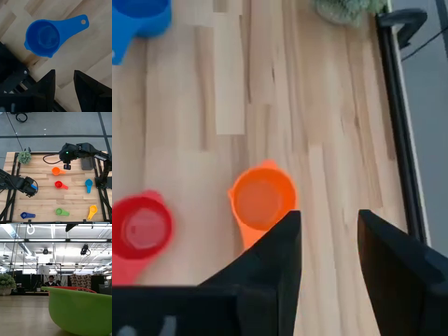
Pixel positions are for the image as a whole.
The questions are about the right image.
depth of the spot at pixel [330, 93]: 50.1 centimeters
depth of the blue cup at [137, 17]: 44.9 centimeters
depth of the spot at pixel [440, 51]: 177.6 centimeters
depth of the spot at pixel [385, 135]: 50.5 centimeters
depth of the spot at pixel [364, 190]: 47.4 centimeters
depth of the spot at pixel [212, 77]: 46.5 centimeters
